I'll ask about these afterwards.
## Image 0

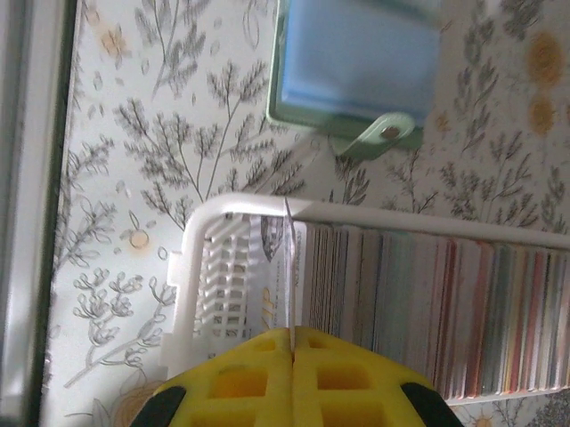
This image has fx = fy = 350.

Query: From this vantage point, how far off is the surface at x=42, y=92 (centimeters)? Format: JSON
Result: {"value_cm": 15.7}
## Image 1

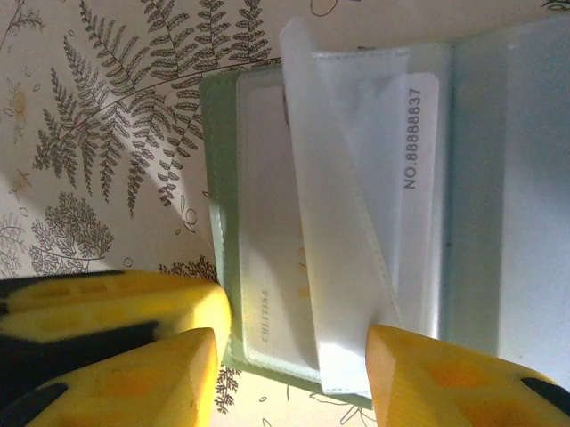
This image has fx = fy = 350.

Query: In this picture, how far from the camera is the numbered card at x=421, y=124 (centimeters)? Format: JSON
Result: {"value_cm": 9.0}
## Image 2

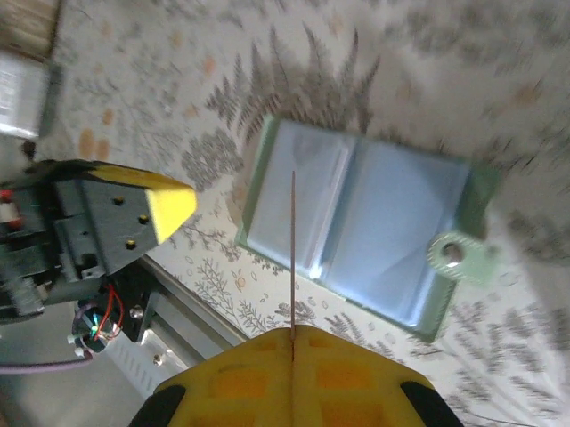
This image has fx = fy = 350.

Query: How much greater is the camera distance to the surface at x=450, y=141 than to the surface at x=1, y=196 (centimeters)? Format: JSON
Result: {"value_cm": 2.9}
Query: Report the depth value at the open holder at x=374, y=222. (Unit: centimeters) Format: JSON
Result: {"value_cm": 20.8}
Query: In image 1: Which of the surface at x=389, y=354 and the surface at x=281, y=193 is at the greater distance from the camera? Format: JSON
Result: {"value": "surface at x=281, y=193"}
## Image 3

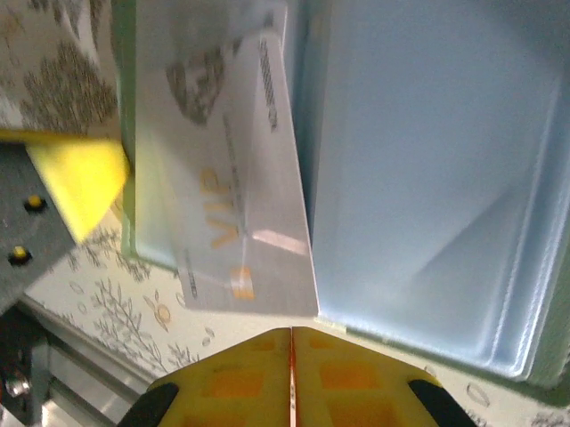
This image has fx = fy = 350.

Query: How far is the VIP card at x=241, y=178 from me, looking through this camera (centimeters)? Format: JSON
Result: {"value_cm": 10.8}
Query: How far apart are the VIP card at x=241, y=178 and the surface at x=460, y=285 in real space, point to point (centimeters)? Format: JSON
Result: {"value_cm": 6.7}
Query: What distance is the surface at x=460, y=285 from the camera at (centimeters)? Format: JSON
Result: {"value_cm": 8.5}
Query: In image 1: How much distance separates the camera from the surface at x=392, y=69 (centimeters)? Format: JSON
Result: {"value_cm": 9.2}
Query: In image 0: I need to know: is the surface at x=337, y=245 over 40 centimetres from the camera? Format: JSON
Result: {"value": false}
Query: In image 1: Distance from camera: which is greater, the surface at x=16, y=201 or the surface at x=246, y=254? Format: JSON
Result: {"value": "surface at x=16, y=201"}
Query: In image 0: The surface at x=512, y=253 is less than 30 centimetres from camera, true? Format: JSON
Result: {"value": true}
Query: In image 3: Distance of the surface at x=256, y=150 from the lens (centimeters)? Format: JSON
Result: {"value_cm": 10.4}
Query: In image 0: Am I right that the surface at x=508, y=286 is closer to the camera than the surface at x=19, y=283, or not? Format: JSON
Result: {"value": false}
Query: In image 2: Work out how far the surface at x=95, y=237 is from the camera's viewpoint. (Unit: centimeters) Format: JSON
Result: {"value_cm": 20.1}
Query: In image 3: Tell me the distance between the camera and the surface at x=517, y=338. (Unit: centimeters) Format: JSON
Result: {"value_cm": 8.2}
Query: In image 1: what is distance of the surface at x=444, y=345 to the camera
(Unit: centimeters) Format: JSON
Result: {"value_cm": 7.7}
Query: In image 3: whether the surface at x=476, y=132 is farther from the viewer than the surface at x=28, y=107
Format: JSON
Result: {"value": false}
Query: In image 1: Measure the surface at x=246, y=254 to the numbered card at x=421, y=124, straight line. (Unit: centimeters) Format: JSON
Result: {"value_cm": 6.6}
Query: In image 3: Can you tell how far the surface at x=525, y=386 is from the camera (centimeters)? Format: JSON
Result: {"value_cm": 9.1}
